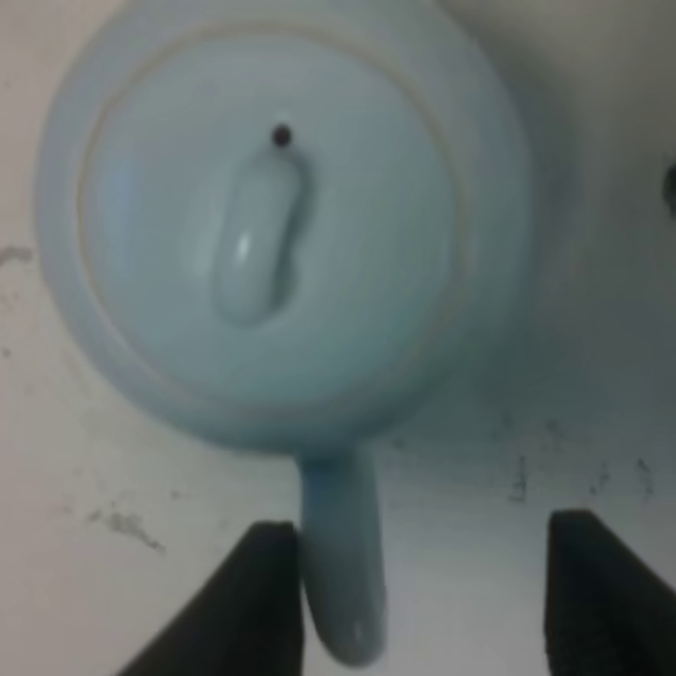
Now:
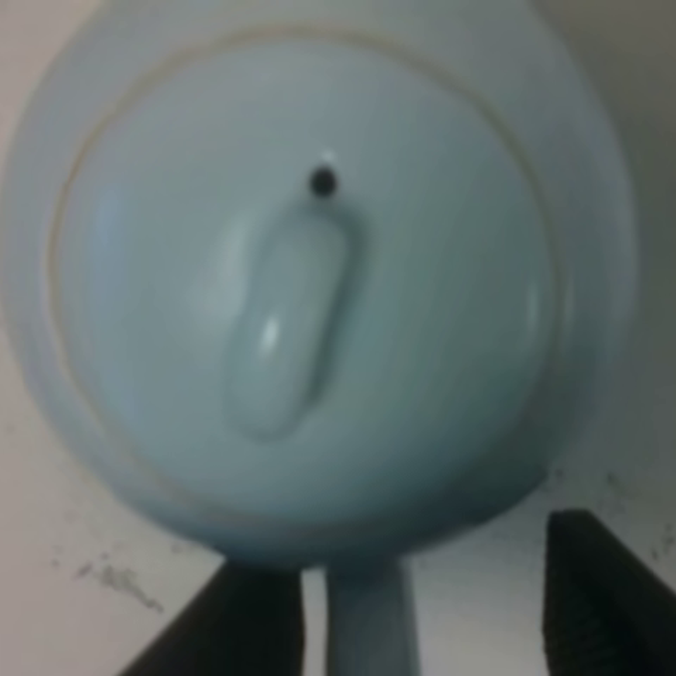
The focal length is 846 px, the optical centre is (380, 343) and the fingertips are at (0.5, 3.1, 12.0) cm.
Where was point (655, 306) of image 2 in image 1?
[582, 269]
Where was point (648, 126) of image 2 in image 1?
[569, 114]
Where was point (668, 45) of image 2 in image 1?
[583, 46]
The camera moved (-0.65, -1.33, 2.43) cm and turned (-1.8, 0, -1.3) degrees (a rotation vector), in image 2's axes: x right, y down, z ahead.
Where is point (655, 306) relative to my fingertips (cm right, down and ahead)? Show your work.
In image 1: (582, 269)
Lens distortion: small
Corrected for the turn = (582, 269) rotated by (1.8, 0, 1.3) degrees = (585, 247)
Parallax in x = 585 − 655 = -70 px
Pixels from centre = 585 − 380 = 205 px
Depth = (focal length × move right − pixels from centre × move ahead) ÷ parallax = (846 × (-0.65) − 205 × 2.43) ÷ (-70) = (-549.9 − 498.15) ÷ (-70) = -1048.05 ÷ (-70) = 15.0 cm
Right of the camera = (x − centre x) × depth ÷ focal length = (655 − 380) × 15.0 ÷ 846 = 4.9 cm
Down from the camera = (y − centre y) × depth ÷ focal length = (306 − 343) × 15.0 ÷ 846 = -0.7 cm
From the fingertips = (right, down, depth) − fingertips = (4.9, -0.7, 15.0) − (0.5, 3.1, 12.0) = (4.4, -3.8, 3.0) cm
If I closed now, would that point be between the fingertips? no
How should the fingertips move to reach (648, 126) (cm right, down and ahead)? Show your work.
In image 1: (569, 114)
Lens distortion: small
Corrected for the turn = (569, 114) rotated by (1.8, 0, 1.3) degrees = (576, 90)
Parallax in x = 576 − 648 = -72 px
Pixels from centre = 576 − 380 = 196 px
Depth = (focal length × move right − pixels from centre × move ahead) ÷ parallax = (846 × (-0.65) − 196 × 2.43) ÷ (-72) = (-549.9 − 476.28) ÷ (-72) = -1026.18 ÷ (-72) = 14.3 cm
Right of the camera = (x − centre x) × depth ÷ focal length = (648 − 380) × 14.3 ÷ 846 = 4.5 cm
Down from the camera = (y − centre y) × depth ÷ focal length = (126 − 343) × 14.3 ÷ 846 = -3.7 cm
From the fingertips = (right, down, depth) − fingertips = (4.5, -3.7, 14.3) − (0.5, 3.1, 12.0) = (4.0, -6.8, 2.3) cm
If I closed now, would that point be between the fingertips? no
